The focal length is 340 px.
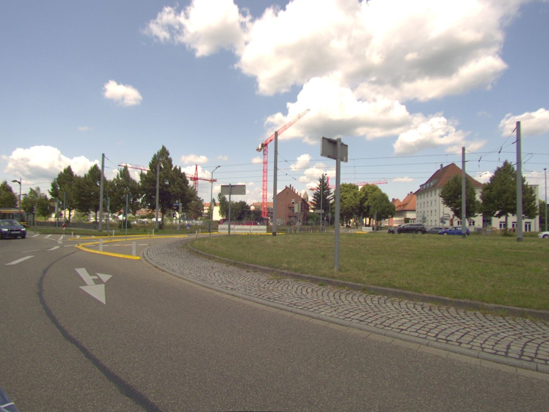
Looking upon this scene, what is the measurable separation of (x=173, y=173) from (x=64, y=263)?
53.7 meters

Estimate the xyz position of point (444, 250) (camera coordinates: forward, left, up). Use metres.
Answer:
(13.06, -6.20, -1.60)

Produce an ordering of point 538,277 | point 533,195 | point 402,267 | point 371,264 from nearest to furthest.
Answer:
1. point 538,277
2. point 402,267
3. point 371,264
4. point 533,195

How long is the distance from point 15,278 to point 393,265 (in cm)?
970

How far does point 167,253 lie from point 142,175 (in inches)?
2052

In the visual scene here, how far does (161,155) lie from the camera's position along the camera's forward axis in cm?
6191

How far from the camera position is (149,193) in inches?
2346

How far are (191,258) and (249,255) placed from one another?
2.15 m

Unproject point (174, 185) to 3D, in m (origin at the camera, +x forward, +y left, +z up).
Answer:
(59.89, 17.80, 3.56)

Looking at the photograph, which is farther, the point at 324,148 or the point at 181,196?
the point at 181,196

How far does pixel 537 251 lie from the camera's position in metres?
13.5

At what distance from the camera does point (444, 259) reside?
10.8 m

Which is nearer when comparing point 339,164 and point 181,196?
point 339,164

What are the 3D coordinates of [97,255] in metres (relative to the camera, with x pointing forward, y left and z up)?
(13.54, 7.25, -1.99)

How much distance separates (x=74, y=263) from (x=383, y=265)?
986 centimetres

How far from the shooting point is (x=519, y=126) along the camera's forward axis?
85.4ft

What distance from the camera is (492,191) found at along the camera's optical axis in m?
57.5

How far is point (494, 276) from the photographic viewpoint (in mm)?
7811

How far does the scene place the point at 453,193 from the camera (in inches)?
2724

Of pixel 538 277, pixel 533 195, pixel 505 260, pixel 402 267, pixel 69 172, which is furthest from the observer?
pixel 69 172

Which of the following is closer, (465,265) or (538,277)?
(538,277)

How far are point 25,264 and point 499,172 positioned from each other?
66807 millimetres

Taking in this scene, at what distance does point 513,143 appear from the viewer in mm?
26648
